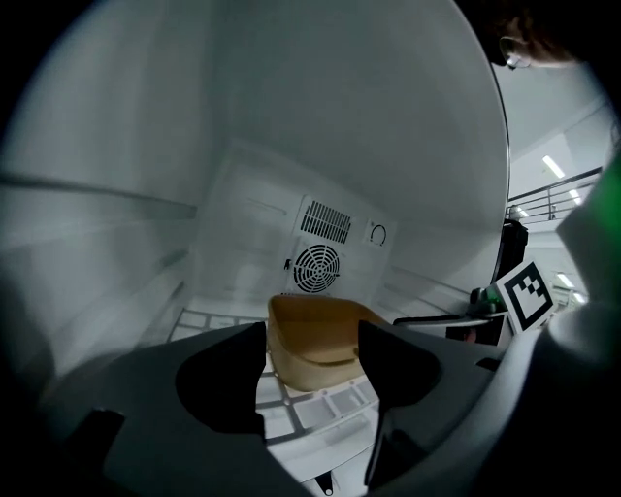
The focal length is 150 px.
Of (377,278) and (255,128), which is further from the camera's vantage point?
(377,278)

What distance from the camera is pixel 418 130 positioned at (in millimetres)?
72

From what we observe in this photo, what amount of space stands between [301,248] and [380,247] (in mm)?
181

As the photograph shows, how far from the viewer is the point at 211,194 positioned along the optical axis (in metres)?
0.15

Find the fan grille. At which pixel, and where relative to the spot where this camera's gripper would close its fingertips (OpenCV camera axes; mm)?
(317, 267), offset (-1, -28, 112)

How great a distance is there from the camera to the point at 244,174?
0.16 metres

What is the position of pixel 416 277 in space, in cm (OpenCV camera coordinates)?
(19.9, 5.0, 24.6)

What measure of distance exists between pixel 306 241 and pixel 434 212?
0.665 feet

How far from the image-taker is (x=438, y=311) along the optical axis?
19.7 cm

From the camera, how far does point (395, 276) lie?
0.28 metres

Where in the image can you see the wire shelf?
(319,408)

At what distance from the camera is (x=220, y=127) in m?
0.10

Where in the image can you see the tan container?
(315,343)

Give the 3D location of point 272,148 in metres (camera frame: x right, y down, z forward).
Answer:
(-0.051, -0.127, 0.156)

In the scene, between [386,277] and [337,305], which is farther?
[386,277]

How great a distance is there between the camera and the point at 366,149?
117 mm

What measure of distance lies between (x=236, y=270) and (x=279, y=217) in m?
0.09

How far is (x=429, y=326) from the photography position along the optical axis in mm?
120

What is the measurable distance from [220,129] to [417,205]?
10.46 inches

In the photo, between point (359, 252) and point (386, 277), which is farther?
point (386, 277)
